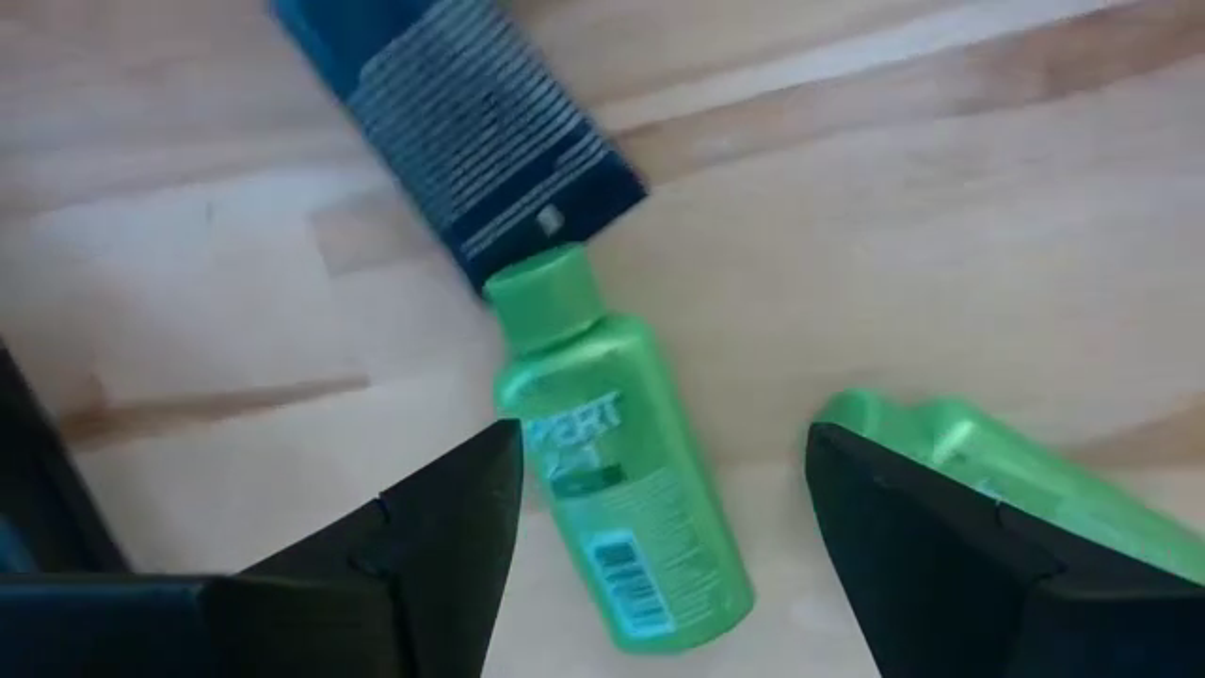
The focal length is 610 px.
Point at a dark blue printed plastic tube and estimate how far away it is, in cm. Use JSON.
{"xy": [509, 168], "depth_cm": 13.7}
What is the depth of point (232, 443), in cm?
17.1
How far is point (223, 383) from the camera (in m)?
0.164
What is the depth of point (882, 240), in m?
0.154
